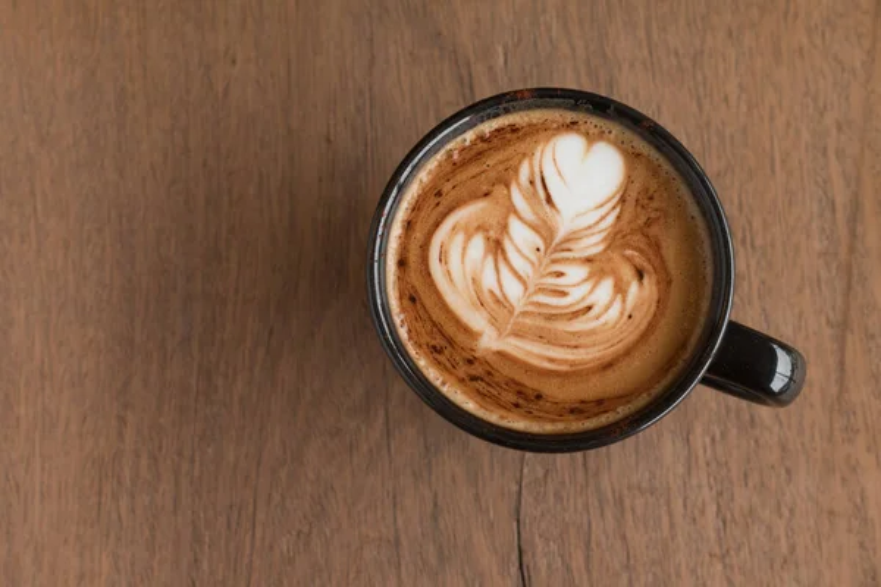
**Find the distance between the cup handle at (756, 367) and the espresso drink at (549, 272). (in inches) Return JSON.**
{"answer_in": 2.3}

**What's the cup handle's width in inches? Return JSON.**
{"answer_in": 0.7}

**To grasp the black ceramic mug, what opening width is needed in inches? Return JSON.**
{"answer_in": 3.4}

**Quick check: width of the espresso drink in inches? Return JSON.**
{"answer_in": 3.3}

